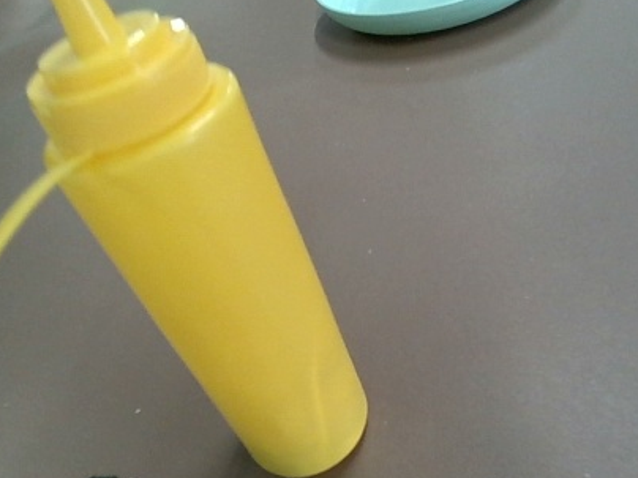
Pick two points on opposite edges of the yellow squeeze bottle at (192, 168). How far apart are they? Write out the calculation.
Real size ~ 4.3 cm
Edges: (96, 236), (252, 126)
Size in pixels = sqrt((252 - 96)**2 + (236 - 126)**2) = 191 px
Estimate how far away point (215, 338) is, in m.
0.16
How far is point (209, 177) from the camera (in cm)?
13.1
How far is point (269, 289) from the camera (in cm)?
15.6
